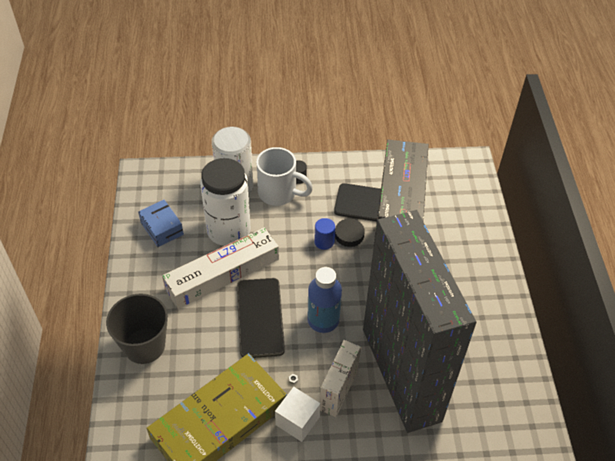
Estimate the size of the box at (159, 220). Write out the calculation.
Real span ≈ 7.1 cm
Opposite edges: (152, 205), (170, 241)
Apparent span = √((170 - 152)² + (241 - 205)²) = 40 px
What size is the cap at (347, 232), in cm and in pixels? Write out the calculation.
Real span ≈ 5.0 cm
Opposite edges: (335, 231), (364, 234)
Apparent span = √((364 - 335)² + (234 - 231)²) = 29 px
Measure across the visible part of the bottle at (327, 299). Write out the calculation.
Real span ≈ 4.9 cm
Opposite edges: (308, 299), (341, 300)
Apparent span = √((341 - 308)² + (300 - 299)²) = 33 px
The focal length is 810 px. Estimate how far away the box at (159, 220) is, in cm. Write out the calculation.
Distance from the camera = focal length × real span / apparent span = 810 × 7.1 / 40 = 143.8 cm
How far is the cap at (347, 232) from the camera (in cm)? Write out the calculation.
Distance from the camera = focal length × real span / apparent span = 810 × 5.0 / 29 = 139.7 cm
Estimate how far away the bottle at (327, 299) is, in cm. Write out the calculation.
Distance from the camera = focal length × real span / apparent span = 810 × 4.9 / 33 = 120.3 cm
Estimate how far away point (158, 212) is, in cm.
137.8
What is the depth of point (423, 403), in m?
1.105
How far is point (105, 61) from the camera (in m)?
2.576
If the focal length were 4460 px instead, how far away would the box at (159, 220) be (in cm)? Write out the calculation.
Distance from the camera = focal length × real span / apparent span = 4460 × 7.1 / 40 = 791.6 cm
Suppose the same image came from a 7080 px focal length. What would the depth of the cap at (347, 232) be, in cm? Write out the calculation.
Distance from the camera = focal length × real span / apparent span = 7080 × 5.0 / 29 = 1220.7 cm
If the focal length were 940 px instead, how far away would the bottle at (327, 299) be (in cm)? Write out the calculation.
Distance from the camera = focal length × real span / apparent span = 940 × 4.9 / 33 = 139.6 cm
